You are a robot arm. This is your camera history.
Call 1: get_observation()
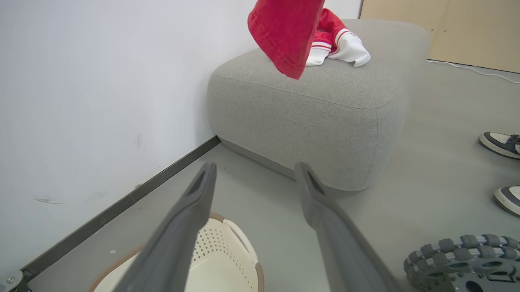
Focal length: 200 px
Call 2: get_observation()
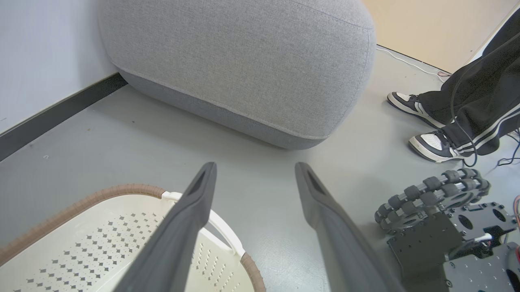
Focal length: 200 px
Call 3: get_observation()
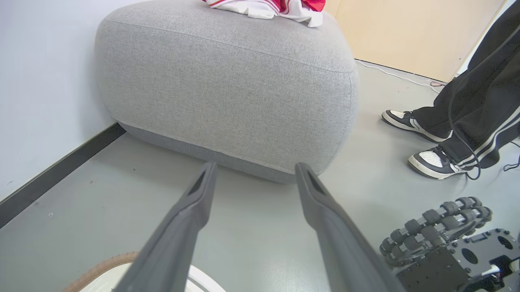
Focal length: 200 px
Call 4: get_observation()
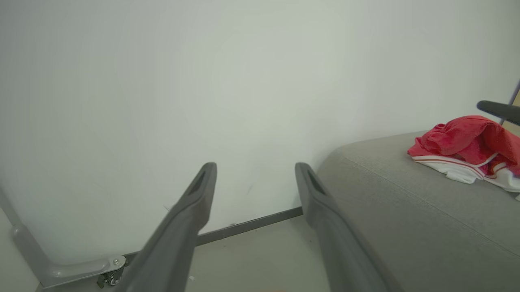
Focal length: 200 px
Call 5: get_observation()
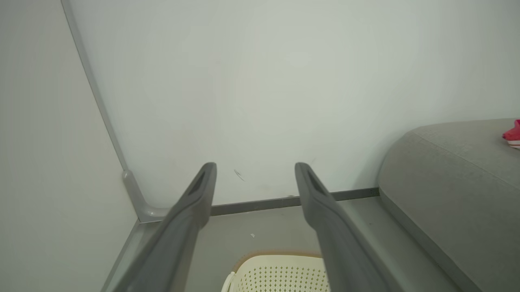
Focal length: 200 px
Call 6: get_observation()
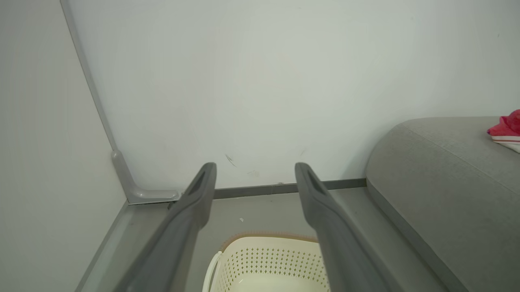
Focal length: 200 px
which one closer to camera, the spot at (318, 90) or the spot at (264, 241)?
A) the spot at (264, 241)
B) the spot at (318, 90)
A

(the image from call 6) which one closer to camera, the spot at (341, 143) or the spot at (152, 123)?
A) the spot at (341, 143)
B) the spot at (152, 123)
B

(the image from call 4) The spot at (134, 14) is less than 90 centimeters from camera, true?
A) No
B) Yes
B

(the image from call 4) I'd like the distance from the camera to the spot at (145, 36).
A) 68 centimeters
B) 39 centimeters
B

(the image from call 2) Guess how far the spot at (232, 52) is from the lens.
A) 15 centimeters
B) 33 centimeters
B

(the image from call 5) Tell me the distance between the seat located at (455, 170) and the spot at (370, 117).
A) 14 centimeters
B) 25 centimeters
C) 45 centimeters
B

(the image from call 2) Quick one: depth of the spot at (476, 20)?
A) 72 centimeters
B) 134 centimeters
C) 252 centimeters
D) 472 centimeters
B

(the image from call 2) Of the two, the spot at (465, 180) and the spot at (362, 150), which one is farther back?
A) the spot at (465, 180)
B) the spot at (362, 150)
B

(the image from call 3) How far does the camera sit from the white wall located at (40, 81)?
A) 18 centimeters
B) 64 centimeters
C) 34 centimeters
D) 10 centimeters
C

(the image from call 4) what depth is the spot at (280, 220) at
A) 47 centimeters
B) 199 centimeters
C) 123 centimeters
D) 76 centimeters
D

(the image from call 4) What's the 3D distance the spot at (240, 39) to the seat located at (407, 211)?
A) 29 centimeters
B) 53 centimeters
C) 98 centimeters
B

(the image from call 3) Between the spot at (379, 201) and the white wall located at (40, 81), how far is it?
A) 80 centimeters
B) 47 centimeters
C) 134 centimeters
A

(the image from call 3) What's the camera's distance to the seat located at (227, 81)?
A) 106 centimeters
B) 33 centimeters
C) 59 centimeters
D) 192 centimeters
B

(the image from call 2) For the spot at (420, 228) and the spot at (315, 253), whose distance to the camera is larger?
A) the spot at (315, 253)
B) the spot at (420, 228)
A

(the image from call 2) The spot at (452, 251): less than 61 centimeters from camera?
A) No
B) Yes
B

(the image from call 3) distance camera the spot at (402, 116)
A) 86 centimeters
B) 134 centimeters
A

